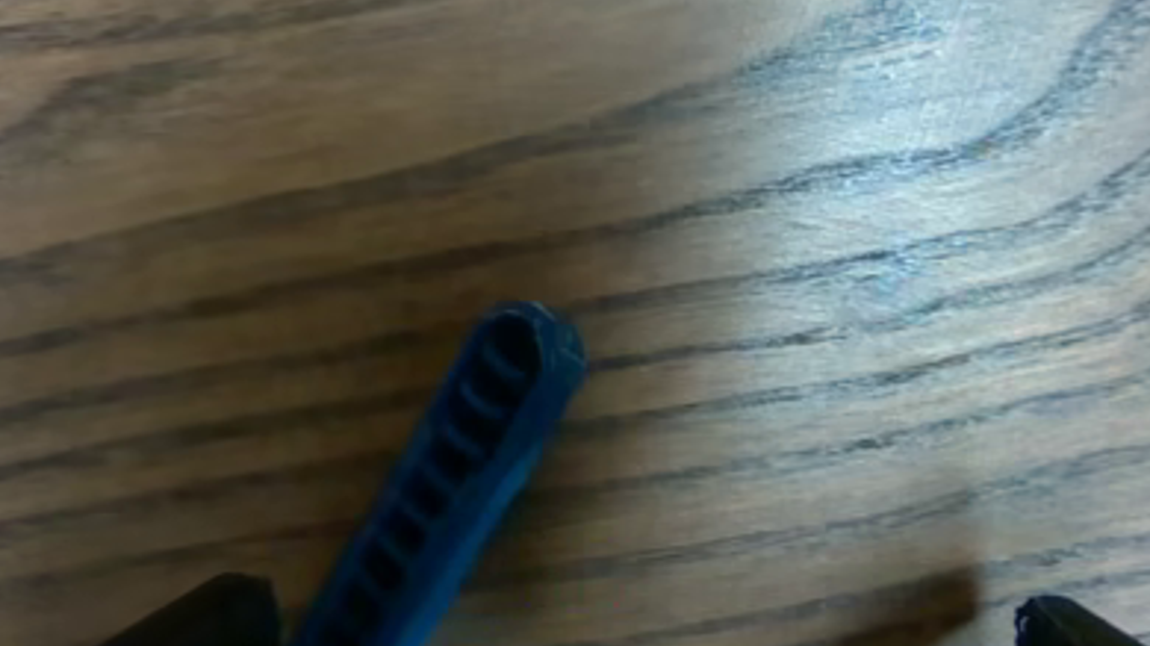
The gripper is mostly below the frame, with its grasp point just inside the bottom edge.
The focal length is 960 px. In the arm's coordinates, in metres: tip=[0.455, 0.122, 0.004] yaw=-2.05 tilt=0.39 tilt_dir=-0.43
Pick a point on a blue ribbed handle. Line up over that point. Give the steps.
Blue ribbed handle: pixel (455, 479)
Spot straight below the gripper: (634, 588)
Error right in the image ≈ -0.018 m
Error up in the image ≈ 0.014 m
Image right, in the arm's axes = (cos(yaw), sin(yaw)) = (cos(-2.05), sin(-2.05)) = (-0.461, -0.887)
Image up, in the arm's axes = (-sin(yaw), cos(yaw)) = (0.887, -0.461)
Move = error right * image right + error up * image up = -0.018 * (-0.461, -0.887) + 0.014 * (0.887, -0.461) = (0.021, 0.010) m
Goal = tip + move = (0.455, 0.122) + (0.021, 0.010) = (0.476, 0.132) m
Distance to move = sqrt(0.021^2 + 0.010^2) = 0.023 m
Lined up to begin with (within 0.02 m)? 0.023 >= 0.02, so no
